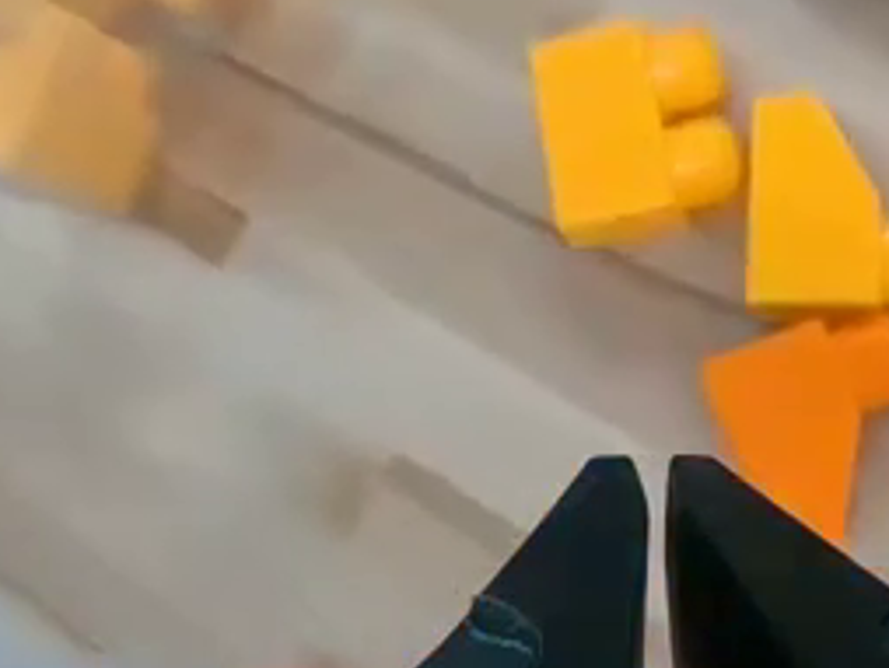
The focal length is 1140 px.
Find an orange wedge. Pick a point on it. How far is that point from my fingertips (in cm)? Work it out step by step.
Where the fingertips would meet: at (677, 513), depth ≈ 10.9 cm
Orange wedge: at (799, 410), depth ≈ 32.3 cm
Forward = object depth − fingertip depth = 32.3 − 10.9 = 21.4 cm
Right of the fingertips ≈ 5.6 cm
Down from the fingertips ≈ 0.7 cm
Total distance = √(forward² + right² + down²) = √(21.4² + 5.6² + 0.7²) = 22.1 cm
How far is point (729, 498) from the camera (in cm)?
9.3
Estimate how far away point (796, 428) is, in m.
0.32
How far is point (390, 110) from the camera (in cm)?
41.3
